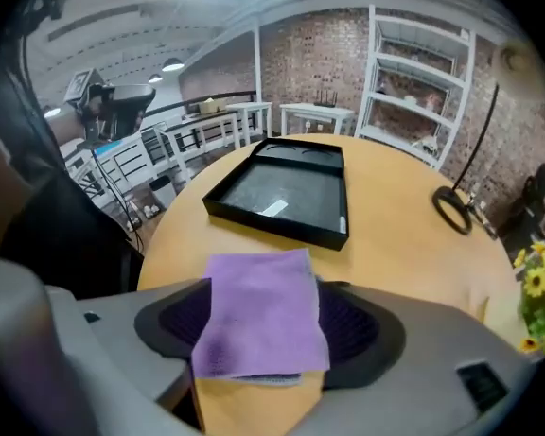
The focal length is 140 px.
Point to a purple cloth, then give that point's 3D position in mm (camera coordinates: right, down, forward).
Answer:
[261, 321], at (-9, 95, 115)

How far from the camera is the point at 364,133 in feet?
4.15

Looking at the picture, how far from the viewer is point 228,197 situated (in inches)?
9.67

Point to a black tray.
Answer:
(282, 195)

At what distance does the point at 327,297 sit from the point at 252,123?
3.51m

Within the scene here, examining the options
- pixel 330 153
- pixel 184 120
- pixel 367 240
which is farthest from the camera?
pixel 184 120

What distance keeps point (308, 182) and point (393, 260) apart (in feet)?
0.65

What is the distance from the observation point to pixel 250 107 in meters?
1.63

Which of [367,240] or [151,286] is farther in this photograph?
[367,240]

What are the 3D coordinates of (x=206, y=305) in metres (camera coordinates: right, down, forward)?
(-0.041, 0.056, 0.077)

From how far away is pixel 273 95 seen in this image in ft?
7.37

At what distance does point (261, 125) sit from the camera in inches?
107.51

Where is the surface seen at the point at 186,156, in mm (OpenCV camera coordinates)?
(-1471, -1058, 2087)

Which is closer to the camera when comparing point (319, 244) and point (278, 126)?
point (319, 244)

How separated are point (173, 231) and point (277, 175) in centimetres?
22.4

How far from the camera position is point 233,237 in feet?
0.63

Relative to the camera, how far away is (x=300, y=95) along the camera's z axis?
6.377 ft

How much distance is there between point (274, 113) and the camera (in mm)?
2496

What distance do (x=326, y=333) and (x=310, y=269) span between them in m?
0.08
